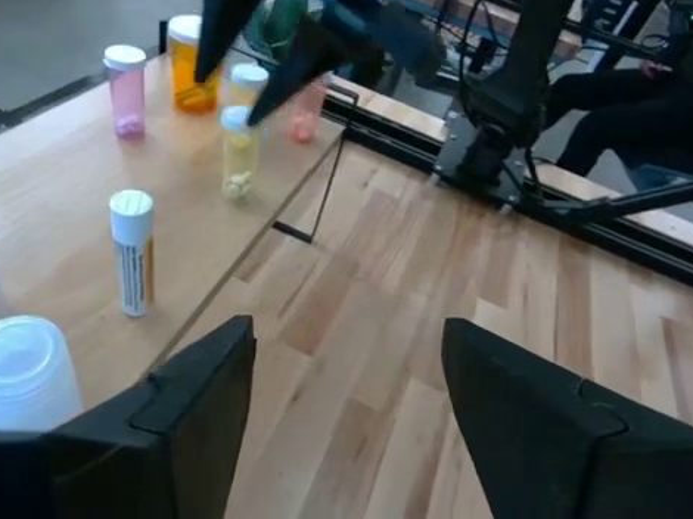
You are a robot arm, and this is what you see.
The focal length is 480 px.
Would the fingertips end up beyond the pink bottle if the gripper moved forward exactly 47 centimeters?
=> Yes
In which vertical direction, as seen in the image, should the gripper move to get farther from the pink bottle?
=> Down
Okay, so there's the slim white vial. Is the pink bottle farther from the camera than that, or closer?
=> Farther
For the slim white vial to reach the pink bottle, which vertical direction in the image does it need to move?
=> Up
